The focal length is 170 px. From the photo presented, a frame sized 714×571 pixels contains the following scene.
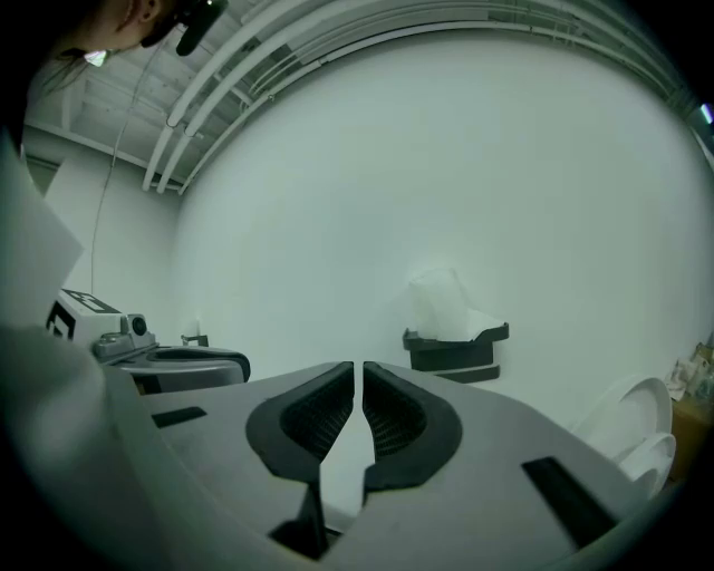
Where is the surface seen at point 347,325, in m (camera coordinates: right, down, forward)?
(-0.026, 0.102, 0.402)

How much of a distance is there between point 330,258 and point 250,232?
41.6 cm

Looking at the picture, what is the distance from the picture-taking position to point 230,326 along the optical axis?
60.7cm

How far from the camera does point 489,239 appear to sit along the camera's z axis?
0.986ft

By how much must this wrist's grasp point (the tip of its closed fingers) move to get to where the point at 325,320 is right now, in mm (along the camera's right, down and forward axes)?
(-79, 45, 320)

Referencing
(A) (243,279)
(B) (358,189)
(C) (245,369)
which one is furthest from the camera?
(A) (243,279)

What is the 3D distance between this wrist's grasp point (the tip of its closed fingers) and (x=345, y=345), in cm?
31.0

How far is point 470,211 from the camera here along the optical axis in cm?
31.8

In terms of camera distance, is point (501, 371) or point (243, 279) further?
point (243, 279)

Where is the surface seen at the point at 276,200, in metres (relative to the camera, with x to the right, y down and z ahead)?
(-0.303, -0.306, 0.551)

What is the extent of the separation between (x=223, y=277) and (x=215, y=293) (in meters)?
0.113

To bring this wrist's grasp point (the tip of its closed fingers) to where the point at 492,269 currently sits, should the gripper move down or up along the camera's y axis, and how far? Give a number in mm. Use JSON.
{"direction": "up", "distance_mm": 81}

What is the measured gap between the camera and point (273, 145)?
2.047 ft

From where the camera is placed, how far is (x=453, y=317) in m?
0.232

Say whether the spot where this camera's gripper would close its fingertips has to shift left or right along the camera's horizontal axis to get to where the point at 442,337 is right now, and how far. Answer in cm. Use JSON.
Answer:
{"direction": "right", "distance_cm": 13.6}

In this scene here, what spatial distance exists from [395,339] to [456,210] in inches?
12.60

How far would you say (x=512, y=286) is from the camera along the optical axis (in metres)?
0.276

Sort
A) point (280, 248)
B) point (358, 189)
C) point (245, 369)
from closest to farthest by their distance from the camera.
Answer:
point (245, 369) → point (358, 189) → point (280, 248)

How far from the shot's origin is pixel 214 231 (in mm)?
756

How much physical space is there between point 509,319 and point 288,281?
0.566m

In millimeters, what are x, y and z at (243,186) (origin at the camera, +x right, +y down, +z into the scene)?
(-567, -477, 675)

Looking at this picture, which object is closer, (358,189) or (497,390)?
(497,390)

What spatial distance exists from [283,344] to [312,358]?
0.379 feet

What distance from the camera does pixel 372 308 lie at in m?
0.382

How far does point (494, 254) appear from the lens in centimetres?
29.4

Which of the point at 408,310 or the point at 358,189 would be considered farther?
the point at 358,189

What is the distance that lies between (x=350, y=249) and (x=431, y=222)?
0.200m
